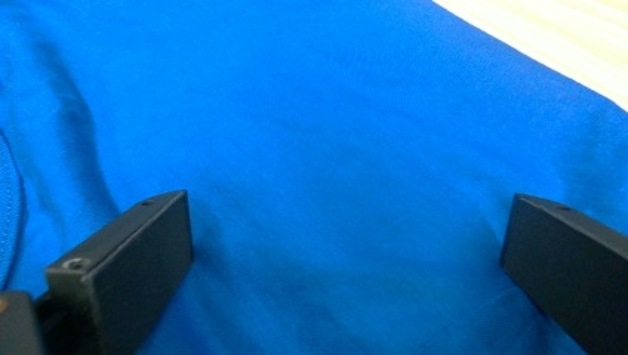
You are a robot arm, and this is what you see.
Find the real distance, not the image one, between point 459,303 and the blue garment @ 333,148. Roughly 5.8cm
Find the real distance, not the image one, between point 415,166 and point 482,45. Roughly 6.4cm
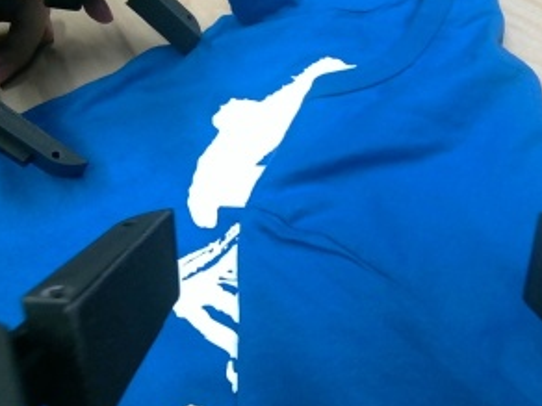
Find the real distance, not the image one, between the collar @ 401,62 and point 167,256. Roughly 16.5cm
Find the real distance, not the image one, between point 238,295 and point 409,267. Roughly 6.2cm
